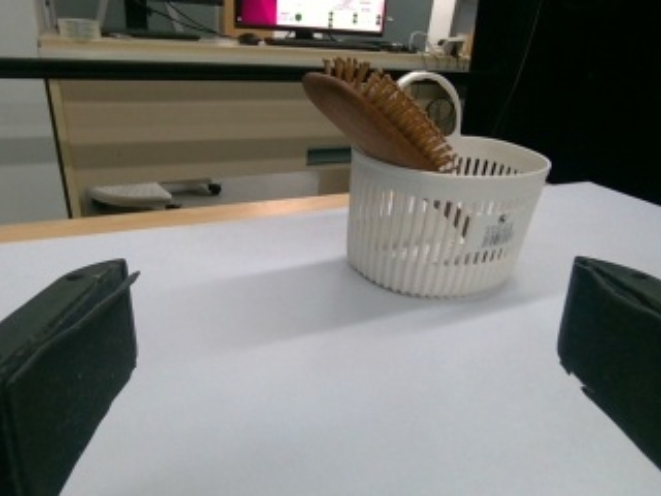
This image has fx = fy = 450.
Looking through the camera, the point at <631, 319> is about 0.079 m away.
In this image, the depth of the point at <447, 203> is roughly 0.316 m.
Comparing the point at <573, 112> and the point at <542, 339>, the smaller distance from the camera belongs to the point at <542, 339>.
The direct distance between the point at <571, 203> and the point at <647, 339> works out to 0.594 m.
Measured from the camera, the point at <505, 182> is 0.314 m away.
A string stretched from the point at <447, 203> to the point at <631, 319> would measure 0.242 m.
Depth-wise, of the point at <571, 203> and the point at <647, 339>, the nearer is the point at <647, 339>.
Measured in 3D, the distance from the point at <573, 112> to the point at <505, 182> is 1.465 m.
